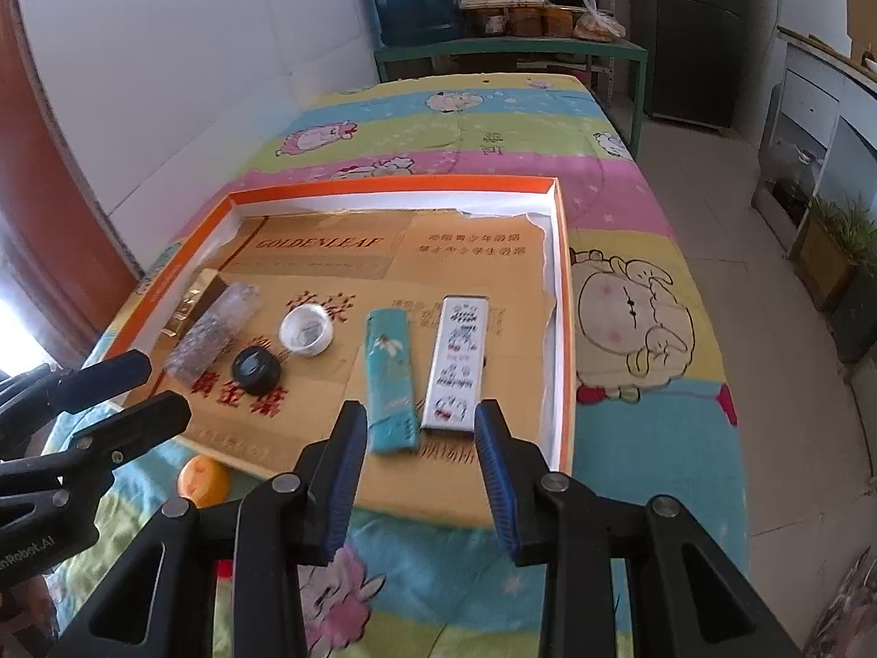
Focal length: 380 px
**Give me the width of the teal lighter, please.**
0.022 meters

**Estimate the real-world distance between the colourful cartoon quilt at pixel x=415, y=600 and the teal lighter at pixel x=391, y=415.**
0.086 meters

**hey which is further back, the teal lighter or the colourful cartoon quilt**
the teal lighter

